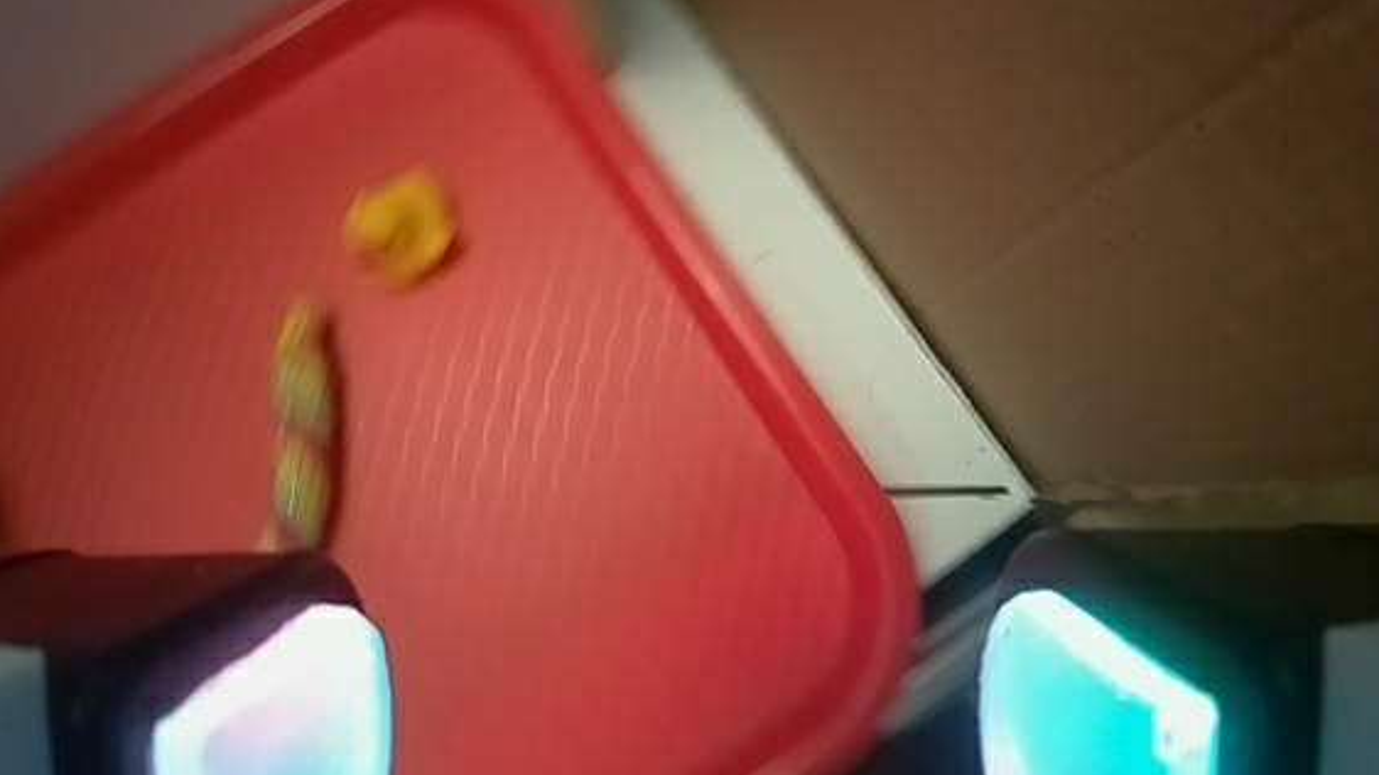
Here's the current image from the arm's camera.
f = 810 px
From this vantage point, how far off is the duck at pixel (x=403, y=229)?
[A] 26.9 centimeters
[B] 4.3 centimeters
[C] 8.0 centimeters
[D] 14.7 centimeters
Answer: [A]
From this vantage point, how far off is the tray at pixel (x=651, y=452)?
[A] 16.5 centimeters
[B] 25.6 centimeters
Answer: [B]
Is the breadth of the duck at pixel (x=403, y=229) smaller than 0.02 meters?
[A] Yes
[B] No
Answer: [B]
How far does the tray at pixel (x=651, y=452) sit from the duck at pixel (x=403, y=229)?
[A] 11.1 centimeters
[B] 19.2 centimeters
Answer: [A]
